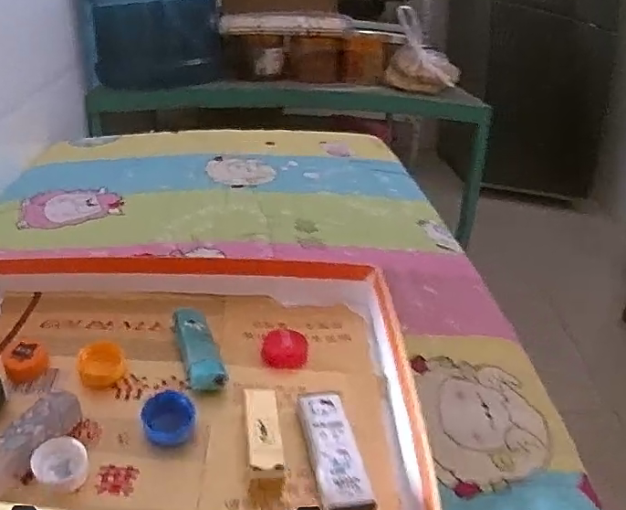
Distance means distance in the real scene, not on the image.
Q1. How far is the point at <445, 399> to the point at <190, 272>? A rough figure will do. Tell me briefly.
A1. roughly 8 inches

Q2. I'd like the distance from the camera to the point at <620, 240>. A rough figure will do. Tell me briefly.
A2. Roughly 79 inches from the viewpoint.

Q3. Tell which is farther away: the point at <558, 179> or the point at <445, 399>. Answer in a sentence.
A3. The point at <558, 179>, it's more distant.

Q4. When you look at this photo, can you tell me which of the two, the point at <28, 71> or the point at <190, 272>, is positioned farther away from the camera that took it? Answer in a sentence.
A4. The point at <28, 71> is further.

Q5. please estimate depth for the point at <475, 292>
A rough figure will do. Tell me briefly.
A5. Close to 19 inches.

